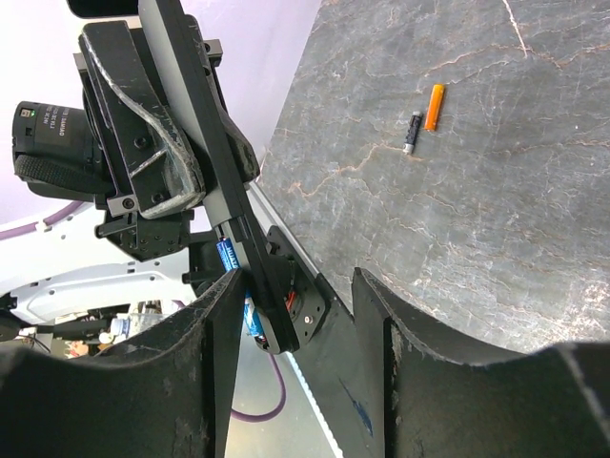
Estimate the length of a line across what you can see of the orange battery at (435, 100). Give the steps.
True size: about 4.4 cm
Edges: (429, 130), (439, 84)
Size in pixels = sqrt((439 - 429)^2 + (130 - 84)^2) = 47 px
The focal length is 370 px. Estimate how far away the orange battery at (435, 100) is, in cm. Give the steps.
Depth = focal length * true size / size in pixels = 370 * 4.4 / 47 = 34.6 cm
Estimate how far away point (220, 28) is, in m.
0.598
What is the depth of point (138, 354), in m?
0.069
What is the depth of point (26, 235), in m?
0.338
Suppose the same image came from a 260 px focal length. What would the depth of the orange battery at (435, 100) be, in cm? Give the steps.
Depth = focal length * true size / size in pixels = 260 * 4.4 / 47 = 24.3 cm
